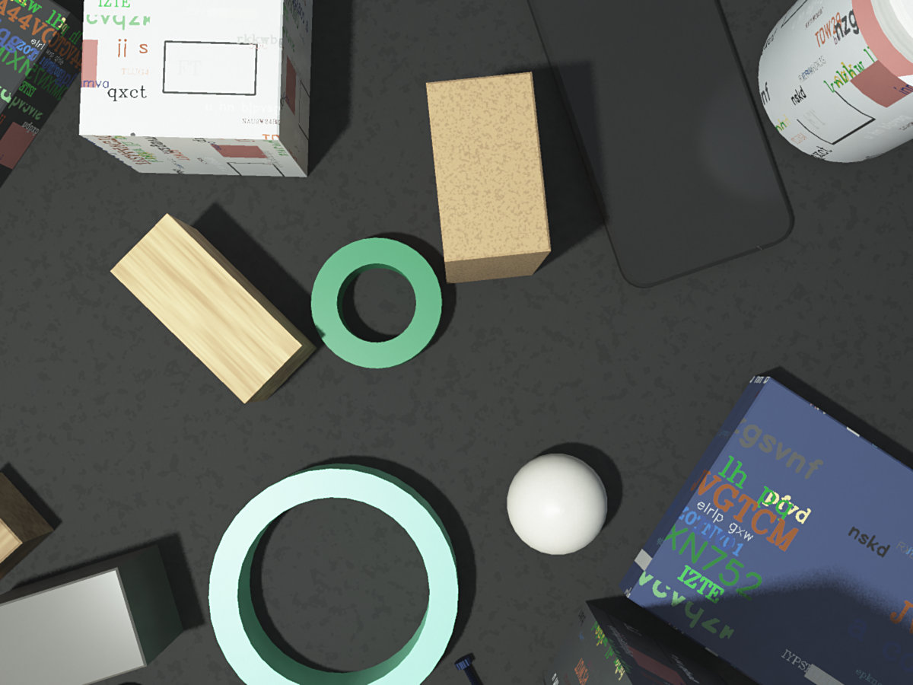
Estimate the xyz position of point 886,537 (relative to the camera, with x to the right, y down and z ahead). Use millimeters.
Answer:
(170, 77, 402)

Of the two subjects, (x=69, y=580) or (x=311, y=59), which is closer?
(x=69, y=580)

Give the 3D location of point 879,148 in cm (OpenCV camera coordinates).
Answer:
(16.6, -7.6, 40.0)

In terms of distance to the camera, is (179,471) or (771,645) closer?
(771,645)

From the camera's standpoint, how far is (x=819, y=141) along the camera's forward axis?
406mm

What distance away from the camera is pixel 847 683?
0.400 m

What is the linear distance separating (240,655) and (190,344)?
124 mm

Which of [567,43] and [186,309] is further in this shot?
[567,43]

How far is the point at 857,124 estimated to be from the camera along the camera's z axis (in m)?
0.373

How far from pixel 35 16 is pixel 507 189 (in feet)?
0.666

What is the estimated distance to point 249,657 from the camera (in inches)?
15.77

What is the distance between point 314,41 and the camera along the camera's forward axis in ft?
1.417

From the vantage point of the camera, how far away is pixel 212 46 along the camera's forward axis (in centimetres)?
36.1

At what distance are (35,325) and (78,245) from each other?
0.038 m

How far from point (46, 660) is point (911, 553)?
0.332m

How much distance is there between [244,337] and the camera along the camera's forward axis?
1.264 ft

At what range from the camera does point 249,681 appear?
0.400 m
